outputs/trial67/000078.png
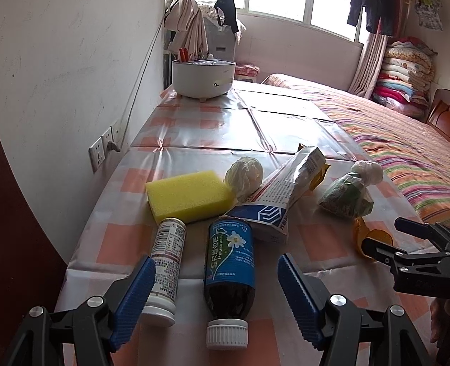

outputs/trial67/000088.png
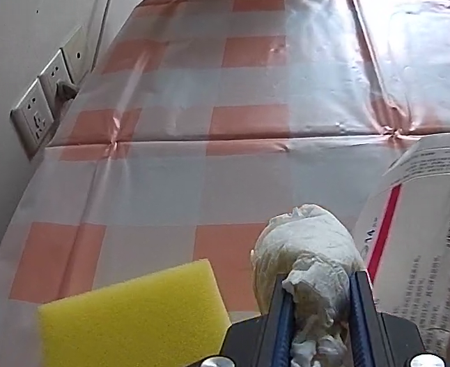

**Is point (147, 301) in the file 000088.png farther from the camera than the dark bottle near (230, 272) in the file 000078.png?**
Yes

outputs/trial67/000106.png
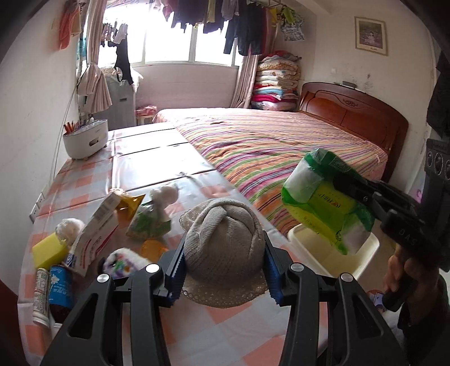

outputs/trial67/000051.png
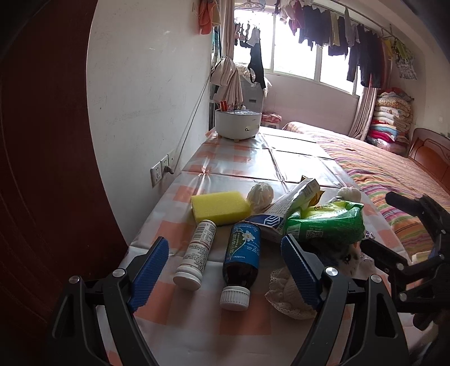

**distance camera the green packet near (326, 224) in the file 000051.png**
Approx. 17.4 cm

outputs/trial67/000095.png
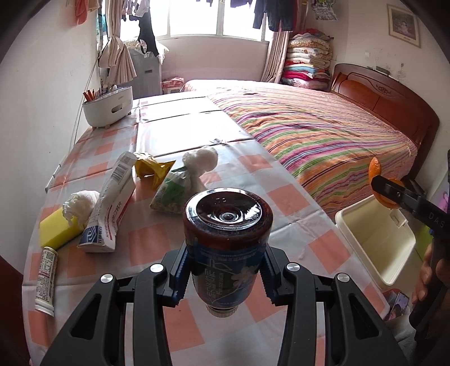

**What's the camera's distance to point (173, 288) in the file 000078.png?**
Approx. 15.8 cm

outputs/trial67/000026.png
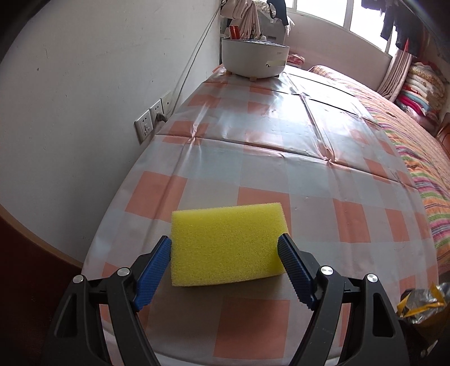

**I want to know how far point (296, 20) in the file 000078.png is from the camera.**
Approx. 205.3 cm

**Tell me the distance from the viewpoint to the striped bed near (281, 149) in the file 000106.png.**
Approx. 66.9 cm

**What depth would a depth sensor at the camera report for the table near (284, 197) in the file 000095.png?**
Approx. 27.8 cm

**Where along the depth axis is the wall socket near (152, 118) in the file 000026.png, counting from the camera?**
Approx. 54.2 cm

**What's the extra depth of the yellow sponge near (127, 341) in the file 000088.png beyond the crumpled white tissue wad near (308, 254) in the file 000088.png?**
Approx. 5.5 cm

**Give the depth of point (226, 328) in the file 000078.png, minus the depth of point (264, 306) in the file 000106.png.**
-6.8 cm

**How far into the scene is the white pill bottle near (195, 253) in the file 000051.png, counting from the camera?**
Approx. 19.6 cm

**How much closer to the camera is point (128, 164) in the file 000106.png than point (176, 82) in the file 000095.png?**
139.4 cm

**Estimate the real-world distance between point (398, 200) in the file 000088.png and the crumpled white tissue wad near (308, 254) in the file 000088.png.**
Approx. 7.5 cm

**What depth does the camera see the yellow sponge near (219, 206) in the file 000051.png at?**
Approx. 27.6 cm

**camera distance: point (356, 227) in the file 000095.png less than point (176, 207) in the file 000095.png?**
No

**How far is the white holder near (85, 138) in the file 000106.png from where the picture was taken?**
Approx. 46.3 cm

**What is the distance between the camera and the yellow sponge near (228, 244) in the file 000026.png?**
Approx. 12.2 cm

